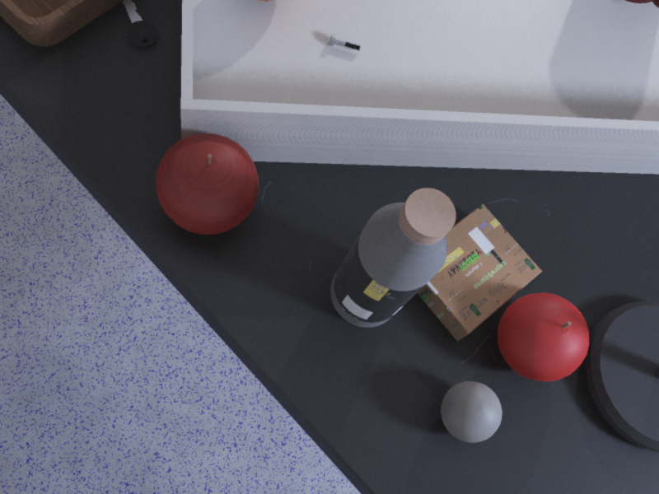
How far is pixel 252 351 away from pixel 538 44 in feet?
1.29

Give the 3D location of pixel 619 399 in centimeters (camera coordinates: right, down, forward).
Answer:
(21.9, 11.5, 53.3)

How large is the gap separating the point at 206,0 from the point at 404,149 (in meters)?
0.22

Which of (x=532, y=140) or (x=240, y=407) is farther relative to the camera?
(x=240, y=407)

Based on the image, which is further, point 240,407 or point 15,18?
point 240,407

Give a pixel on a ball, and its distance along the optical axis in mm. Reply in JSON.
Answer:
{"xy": [471, 412], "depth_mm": 484}

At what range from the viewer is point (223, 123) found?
1.664ft

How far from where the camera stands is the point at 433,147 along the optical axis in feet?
1.85

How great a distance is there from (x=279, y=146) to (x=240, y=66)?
9.4 cm

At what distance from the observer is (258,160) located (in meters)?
0.56

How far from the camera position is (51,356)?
1366 millimetres

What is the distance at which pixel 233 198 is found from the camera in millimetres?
488

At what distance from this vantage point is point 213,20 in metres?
0.60

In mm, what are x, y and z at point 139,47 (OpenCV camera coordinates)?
(-156, -164, 580)

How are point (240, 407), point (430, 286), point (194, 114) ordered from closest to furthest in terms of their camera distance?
point (194, 114)
point (430, 286)
point (240, 407)

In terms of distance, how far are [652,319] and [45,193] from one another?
126.2 centimetres

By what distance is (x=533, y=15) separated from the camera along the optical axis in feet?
2.20

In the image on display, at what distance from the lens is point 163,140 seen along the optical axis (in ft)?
1.83

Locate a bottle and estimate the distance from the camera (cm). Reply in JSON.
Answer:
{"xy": [393, 258], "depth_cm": 42.2}
